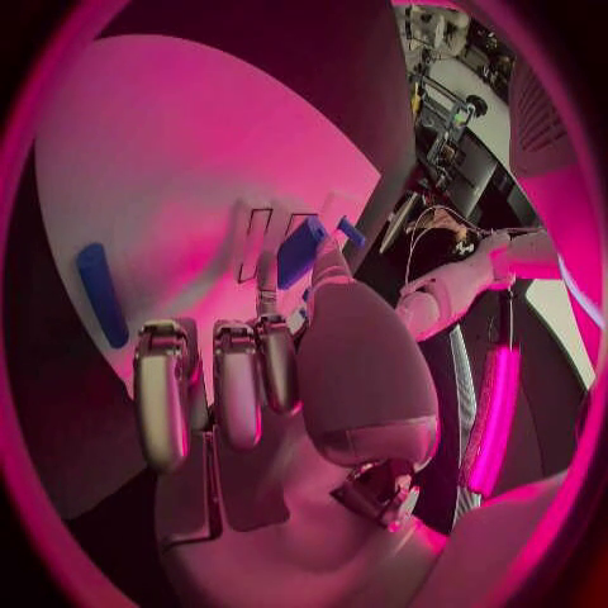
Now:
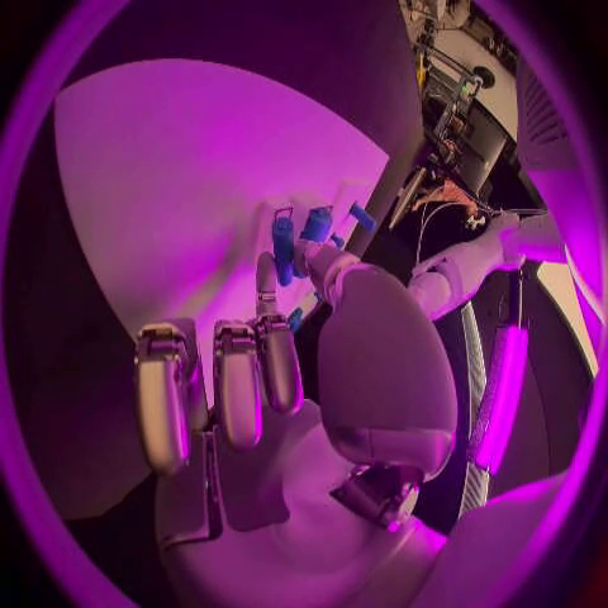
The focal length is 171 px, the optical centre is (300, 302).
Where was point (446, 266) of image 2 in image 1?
[435, 286]
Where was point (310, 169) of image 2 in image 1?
[298, 173]
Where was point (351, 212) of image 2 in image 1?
[340, 226]
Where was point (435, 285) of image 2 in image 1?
[423, 305]
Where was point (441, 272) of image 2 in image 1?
[429, 292]
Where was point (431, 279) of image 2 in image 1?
[419, 299]
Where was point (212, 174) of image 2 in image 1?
[191, 160]
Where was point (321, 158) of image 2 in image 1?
[309, 164]
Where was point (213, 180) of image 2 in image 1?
[191, 167]
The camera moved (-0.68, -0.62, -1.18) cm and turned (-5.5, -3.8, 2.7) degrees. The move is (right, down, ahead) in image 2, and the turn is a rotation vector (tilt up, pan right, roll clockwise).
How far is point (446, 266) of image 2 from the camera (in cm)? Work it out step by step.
Same point in image 1: (435, 286)
Lens distortion: too large to triangulate
Estimated depth ≈ 30.1 cm
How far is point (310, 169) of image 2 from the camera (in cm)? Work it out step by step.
Same point in image 1: (298, 173)
Lens distortion: too large to triangulate
Estimated depth ≈ 13.0 cm
